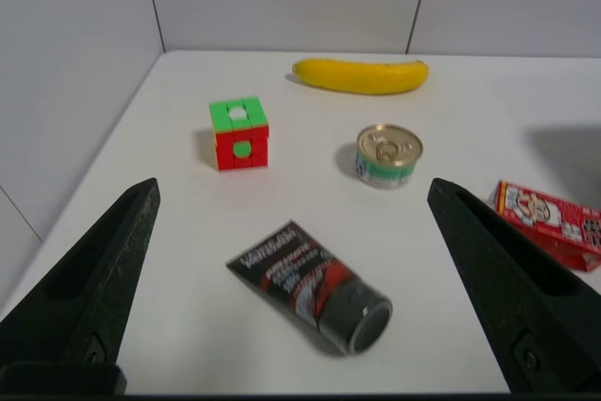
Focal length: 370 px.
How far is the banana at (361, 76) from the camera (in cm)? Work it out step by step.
Actual size: about 17.5 cm
Edges: (296, 75), (426, 78)
Size in the image = sqrt((426 - 296)^2 + (78 - 75)^2) = 130 px
Distance from the camera = focal length * actual size / size in the image = 370 * 17.5 / 130 = 49.8 cm
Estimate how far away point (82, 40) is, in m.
0.401
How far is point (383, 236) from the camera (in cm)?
34.2
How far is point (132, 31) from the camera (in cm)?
51.1
